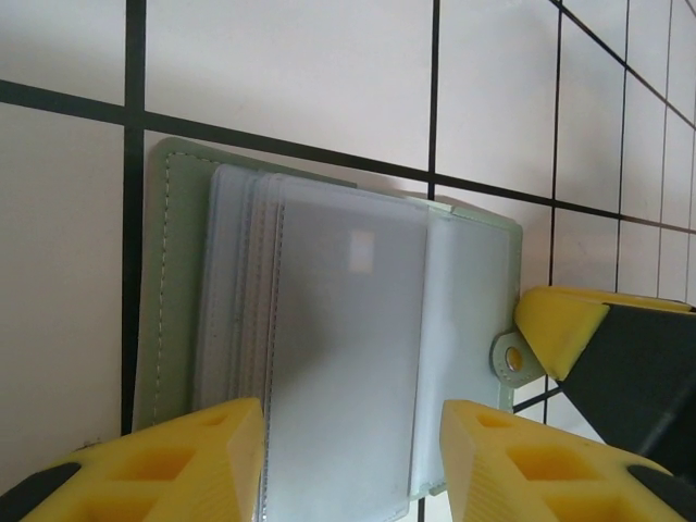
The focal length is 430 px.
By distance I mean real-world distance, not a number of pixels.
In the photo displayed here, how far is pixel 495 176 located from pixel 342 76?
8.8 cm

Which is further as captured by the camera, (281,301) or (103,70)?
(281,301)

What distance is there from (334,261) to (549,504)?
73 millimetres

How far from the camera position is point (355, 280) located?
0.121 m

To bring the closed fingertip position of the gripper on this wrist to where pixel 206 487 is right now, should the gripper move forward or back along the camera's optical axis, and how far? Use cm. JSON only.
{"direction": "back", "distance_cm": 3.2}

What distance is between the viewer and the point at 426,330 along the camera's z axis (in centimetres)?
14.3

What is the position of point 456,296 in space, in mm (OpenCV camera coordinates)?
(40, 12, 154)

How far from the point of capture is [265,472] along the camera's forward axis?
10.5 cm

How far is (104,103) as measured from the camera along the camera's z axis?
86mm

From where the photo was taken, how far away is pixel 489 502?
64 millimetres

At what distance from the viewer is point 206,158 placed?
0.329 feet

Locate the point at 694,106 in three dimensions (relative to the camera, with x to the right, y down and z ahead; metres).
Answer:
(0.331, -0.149, 0.405)

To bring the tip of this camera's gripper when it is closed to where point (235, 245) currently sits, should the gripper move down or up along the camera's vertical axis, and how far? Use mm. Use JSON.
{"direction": "up", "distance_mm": 38}

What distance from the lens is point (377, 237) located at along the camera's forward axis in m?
0.125

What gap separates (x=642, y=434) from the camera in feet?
0.473

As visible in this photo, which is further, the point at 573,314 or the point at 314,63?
the point at 573,314

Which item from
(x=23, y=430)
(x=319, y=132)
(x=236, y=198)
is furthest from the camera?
(x=319, y=132)

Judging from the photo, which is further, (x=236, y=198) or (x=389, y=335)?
(x=389, y=335)

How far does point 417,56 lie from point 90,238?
0.118m

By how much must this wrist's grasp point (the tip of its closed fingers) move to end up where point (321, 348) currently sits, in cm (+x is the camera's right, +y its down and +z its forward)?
(-0.8, -1.2, 2.1)

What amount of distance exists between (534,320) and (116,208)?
0.514 feet

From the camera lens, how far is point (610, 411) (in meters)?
0.150

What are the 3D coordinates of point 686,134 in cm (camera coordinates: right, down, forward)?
(31.5, -11.9, 39.4)

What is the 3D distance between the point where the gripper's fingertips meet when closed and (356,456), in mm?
37

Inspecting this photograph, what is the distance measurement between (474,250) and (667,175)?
301 millimetres

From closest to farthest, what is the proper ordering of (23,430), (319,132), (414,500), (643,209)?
(23,430)
(319,132)
(414,500)
(643,209)

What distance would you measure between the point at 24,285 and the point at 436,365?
0.387 ft
